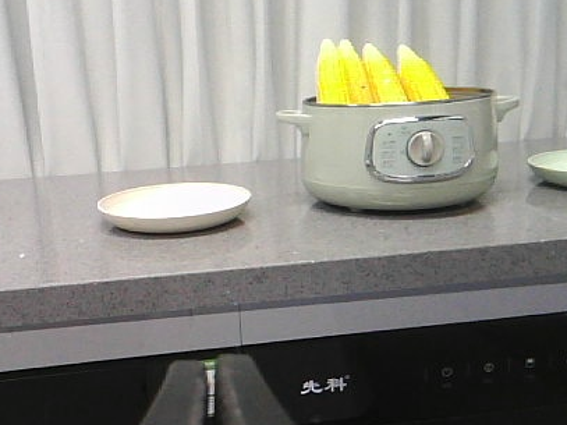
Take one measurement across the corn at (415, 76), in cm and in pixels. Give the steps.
Physical size ~ 4.3 cm
Edges: (402, 84), (431, 67)
Size in the image = sqrt((431 - 402)**2 + (84 - 67)**2) = 34 px
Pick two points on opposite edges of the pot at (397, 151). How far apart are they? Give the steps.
Physical size ~ 22.9 cm
Edges: (301, 158), (496, 144)
Size in the image = sqrt((496 - 301)**2 + (158 - 144)**2) = 196 px
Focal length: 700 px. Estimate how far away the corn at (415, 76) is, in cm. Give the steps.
Distance = focal length * physical size / size in the image = 700 * 4.3 / 34 = 88.5 cm
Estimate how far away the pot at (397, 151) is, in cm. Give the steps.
Distance = focal length * physical size / size in the image = 700 * 22.9 / 196 = 81.8 cm
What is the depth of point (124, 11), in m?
1.203
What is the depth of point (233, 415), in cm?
9.8
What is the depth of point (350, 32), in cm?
127.1
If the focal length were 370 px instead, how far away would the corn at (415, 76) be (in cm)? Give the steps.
Distance = focal length * physical size / size in the image = 370 * 4.3 / 34 = 46.8 cm
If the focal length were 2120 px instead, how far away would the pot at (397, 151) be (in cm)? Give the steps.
Distance = focal length * physical size / size in the image = 2120 * 22.9 / 196 = 247.7 cm
